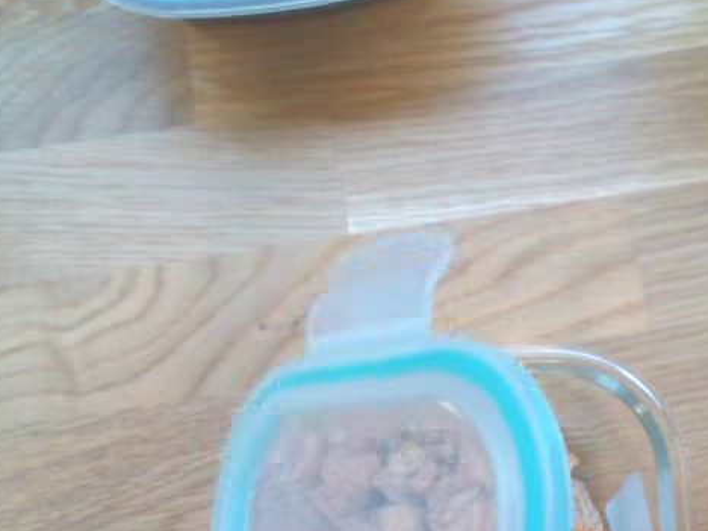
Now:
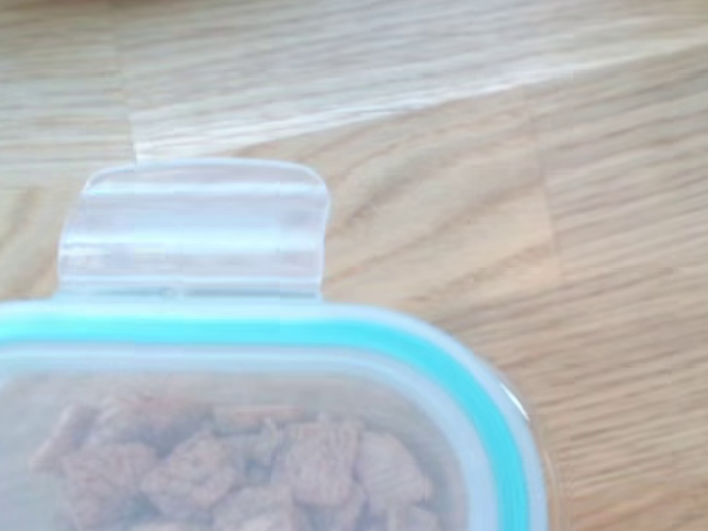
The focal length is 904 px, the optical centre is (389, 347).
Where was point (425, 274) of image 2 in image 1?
[552, 320]
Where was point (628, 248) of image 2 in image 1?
[695, 309]
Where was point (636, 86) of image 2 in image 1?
[701, 198]
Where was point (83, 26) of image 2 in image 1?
[311, 133]
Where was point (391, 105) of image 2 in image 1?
[529, 201]
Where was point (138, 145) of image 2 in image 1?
[350, 219]
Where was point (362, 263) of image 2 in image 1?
[507, 310]
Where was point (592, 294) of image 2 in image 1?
[669, 339]
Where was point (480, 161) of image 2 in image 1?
[592, 243]
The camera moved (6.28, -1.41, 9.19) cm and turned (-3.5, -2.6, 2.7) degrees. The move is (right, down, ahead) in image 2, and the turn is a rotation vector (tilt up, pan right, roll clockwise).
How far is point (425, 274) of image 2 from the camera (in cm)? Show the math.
Same point in image 1: (552, 320)
Lens distortion: small
Corrected for the turn = (552, 320) rotated by (3.5, 2.6, -2.7) degrees = (593, 255)
Shift in x = 593 - 425 = 168 px
Pixels from centre = 593 - 389 = 204 px
Depth = (focal length * move right - pixels from centre * move ahead) / shift = (904 * 6.28 - 204 * 9.19) / 168 = (5677.12 - 1874.76) / 168 = 3802.36 / 168 = 22.6 cm
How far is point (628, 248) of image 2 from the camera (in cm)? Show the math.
Same point in image 1: (695, 309)
Lens distortion: small
Corrected for the turn = (695, 309) rotated by (3.5, 2.6, -2.7) degrees = (740, 237)
Shift in x = 740 - 628 = 112 px
Pixels from centre = 740 - 389 = 351 px
Depth = (focal length * move right - pixels from centre * move ahead) / shift = (904 * 6.28 - 351 * 9.19) / 112 = (5677.12 - 3225.69) / 112 = 2451.43 / 112 = 21.9 cm
